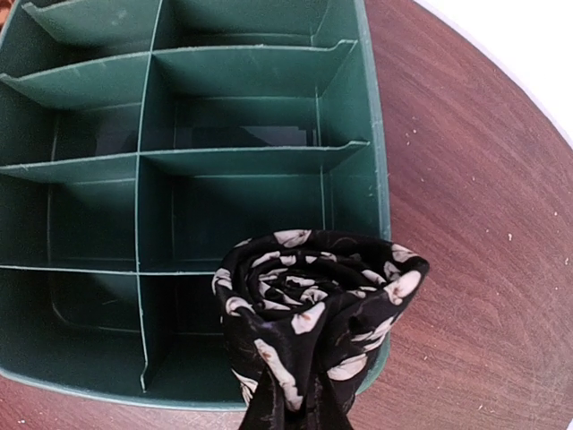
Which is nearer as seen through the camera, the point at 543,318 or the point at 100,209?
the point at 100,209

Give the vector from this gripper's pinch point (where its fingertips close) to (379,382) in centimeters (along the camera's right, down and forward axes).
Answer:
(6.9, 8.1, 11.9)

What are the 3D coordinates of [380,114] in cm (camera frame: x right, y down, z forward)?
(4.2, -4.7, 13.5)

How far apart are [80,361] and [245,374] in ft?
0.419

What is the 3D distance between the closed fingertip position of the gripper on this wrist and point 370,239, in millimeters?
57

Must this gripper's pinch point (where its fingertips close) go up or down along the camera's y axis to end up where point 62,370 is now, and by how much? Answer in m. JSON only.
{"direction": "down", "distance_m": 0.034}

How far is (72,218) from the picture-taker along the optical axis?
191 millimetres

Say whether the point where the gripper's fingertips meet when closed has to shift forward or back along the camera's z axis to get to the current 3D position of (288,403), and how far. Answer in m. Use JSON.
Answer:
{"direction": "back", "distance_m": 0.024}

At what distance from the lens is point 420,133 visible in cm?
22.9

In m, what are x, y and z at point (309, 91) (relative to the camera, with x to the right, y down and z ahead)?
(0.013, -0.086, 0.204)

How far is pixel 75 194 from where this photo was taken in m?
0.192

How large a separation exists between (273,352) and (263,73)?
0.163 meters

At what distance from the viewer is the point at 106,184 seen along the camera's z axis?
19.5cm

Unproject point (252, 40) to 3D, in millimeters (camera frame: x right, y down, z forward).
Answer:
(-31, -136, 212)

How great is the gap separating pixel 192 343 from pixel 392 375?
0.516ft

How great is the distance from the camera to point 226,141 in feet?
0.682

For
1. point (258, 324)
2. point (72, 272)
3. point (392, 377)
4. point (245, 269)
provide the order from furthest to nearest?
point (392, 377) > point (72, 272) > point (245, 269) > point (258, 324)

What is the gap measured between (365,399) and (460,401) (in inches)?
4.11

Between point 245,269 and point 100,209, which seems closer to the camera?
point 245,269

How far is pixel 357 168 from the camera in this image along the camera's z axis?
155 millimetres

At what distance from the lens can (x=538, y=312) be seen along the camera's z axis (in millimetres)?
234

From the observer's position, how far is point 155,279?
0.515 feet

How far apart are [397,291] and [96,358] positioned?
0.173 metres

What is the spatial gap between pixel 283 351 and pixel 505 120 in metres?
0.307

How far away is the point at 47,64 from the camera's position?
0.535 feet

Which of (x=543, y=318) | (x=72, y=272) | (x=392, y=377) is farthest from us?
(x=543, y=318)
